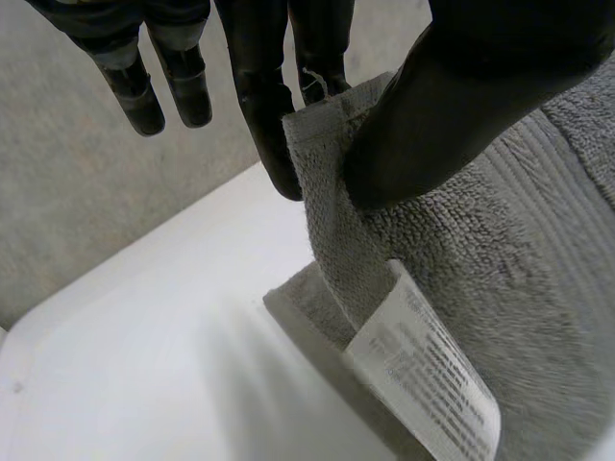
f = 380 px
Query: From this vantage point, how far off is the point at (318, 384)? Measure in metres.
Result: The camera is 0.252 m from the point at (318, 384).
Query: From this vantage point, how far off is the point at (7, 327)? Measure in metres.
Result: The camera is 0.594 m from the point at (7, 327).
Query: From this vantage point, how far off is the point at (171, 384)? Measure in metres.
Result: The camera is 0.306 m from the point at (171, 384).
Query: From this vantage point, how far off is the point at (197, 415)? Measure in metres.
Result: The camera is 0.271 m from the point at (197, 415).
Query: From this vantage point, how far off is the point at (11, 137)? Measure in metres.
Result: The camera is 0.541 m from the point at (11, 137).
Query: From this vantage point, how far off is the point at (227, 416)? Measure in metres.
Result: The camera is 0.261 m from the point at (227, 416).
